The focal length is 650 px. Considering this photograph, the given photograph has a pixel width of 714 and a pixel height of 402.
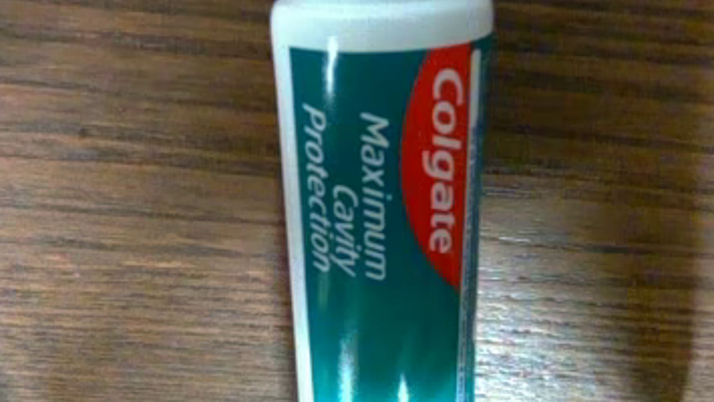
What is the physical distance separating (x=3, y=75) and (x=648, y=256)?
0.090m

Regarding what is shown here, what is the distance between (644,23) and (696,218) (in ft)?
0.094

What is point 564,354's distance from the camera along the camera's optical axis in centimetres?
9.8

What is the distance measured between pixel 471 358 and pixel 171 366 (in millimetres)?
46

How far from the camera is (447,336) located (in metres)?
0.072

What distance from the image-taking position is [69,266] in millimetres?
90

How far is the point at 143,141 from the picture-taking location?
8.5cm

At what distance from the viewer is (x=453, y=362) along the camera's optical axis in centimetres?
7.4

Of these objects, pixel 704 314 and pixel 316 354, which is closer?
pixel 316 354

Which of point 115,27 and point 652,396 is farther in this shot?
point 652,396

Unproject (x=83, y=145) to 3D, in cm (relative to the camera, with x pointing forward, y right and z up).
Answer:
(8.4, -3.6, 0.7)

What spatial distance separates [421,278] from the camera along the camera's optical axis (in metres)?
0.068

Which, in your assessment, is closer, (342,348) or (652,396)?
(342,348)

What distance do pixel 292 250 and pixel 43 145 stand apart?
3.8cm

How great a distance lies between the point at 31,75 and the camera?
8.1cm

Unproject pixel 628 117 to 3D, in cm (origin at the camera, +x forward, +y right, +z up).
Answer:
(8.5, 3.5, 1.1)

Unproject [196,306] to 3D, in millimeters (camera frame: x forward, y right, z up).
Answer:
(93, -23, -15)

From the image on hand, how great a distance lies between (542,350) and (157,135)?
6.3 cm

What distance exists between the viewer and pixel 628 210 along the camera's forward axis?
90mm

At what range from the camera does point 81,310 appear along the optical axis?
0.303 feet
